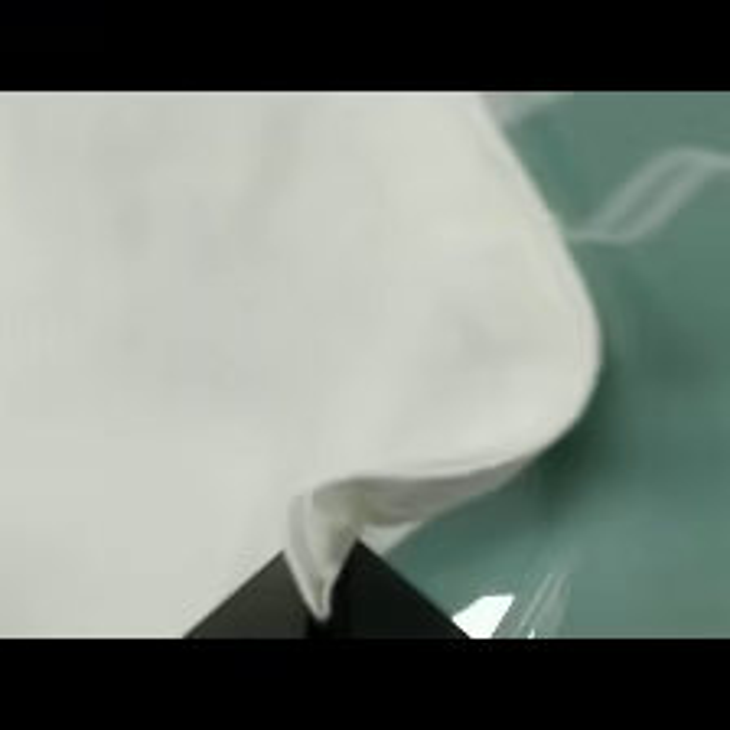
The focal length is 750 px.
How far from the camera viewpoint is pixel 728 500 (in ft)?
0.503

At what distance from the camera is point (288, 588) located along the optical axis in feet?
0.500

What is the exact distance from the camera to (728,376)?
144mm

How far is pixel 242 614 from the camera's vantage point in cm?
14.1
